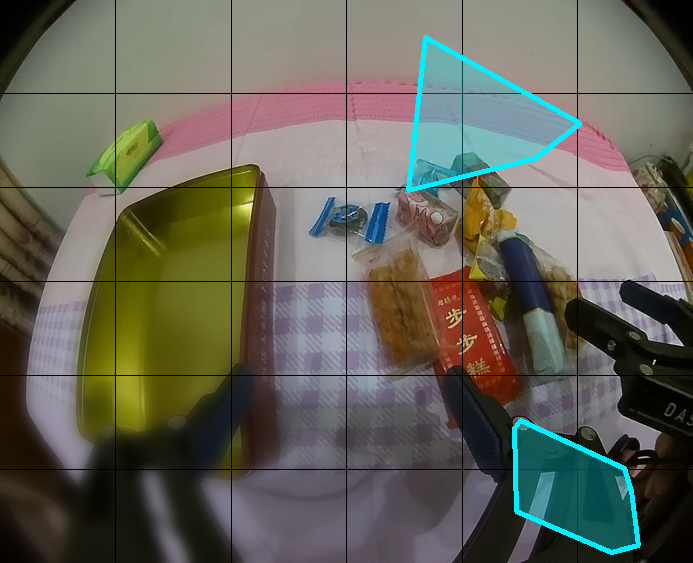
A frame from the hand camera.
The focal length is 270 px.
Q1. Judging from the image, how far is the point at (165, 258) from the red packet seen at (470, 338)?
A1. Approx. 28.8 cm

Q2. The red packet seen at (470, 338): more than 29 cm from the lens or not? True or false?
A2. False

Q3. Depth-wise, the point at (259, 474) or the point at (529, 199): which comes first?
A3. The point at (259, 474)

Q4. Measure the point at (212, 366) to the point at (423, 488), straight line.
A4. Approx. 17.8 cm

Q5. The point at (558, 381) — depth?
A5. Approx. 15.9 cm

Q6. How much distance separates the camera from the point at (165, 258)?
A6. Approx. 22.8 cm

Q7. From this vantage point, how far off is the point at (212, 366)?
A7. Approx. 18.3 cm

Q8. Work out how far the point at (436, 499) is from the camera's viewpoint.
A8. Approx. 13.5 cm

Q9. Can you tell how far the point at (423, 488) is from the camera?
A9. Approx. 13.9 cm

